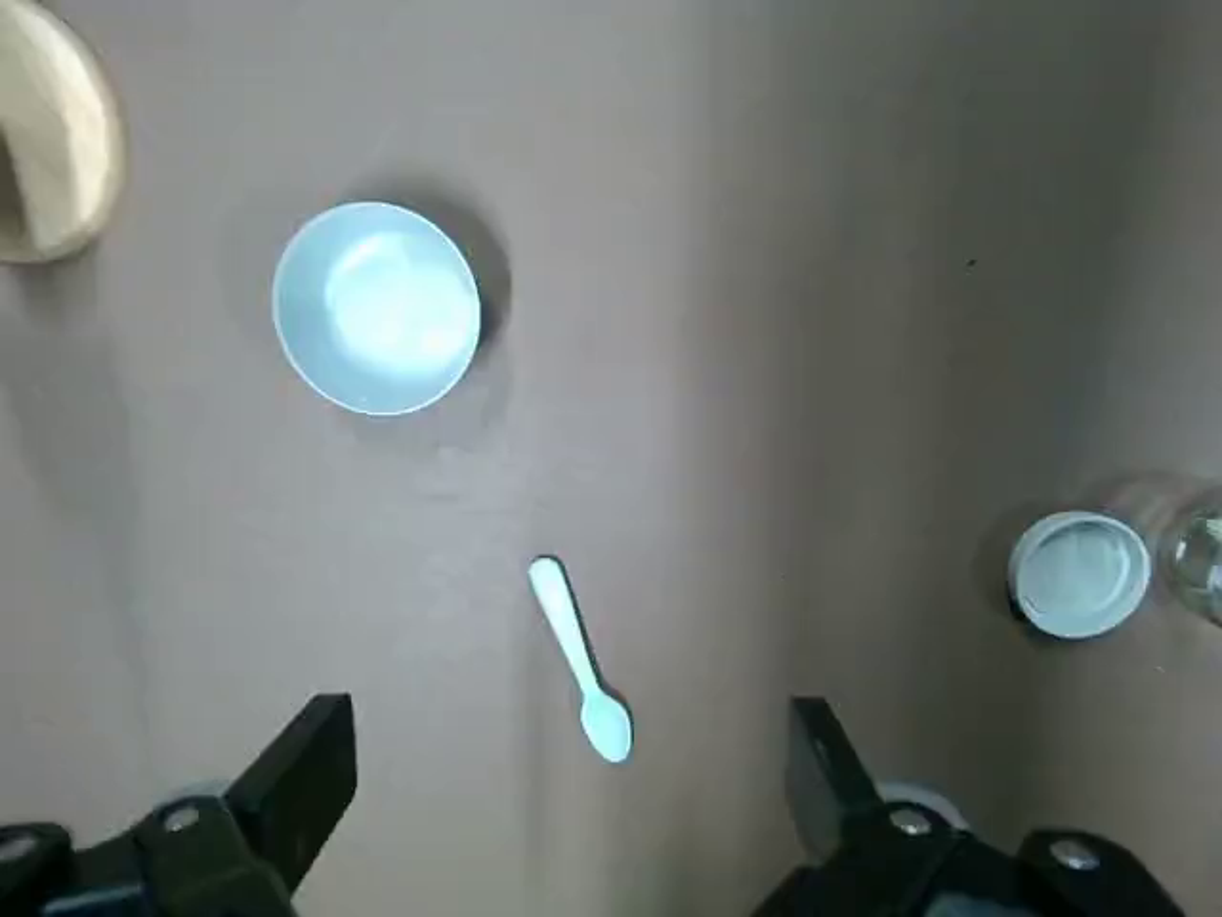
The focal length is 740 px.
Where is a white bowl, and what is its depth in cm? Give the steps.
Location: (375, 297)
Opposite edges: (377, 203), (377, 415)
Apparent size = 415 − 203 = 212 px
True size ≈ 12.2 cm
Distance = focal length × true size ÷ apparent size = 740 × 12.2 ÷ 212 = 42.6 cm
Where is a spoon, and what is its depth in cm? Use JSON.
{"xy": [604, 717], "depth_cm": 52.2}
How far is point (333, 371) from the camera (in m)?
0.453
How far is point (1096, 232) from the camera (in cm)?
43.9
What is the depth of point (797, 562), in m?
0.496
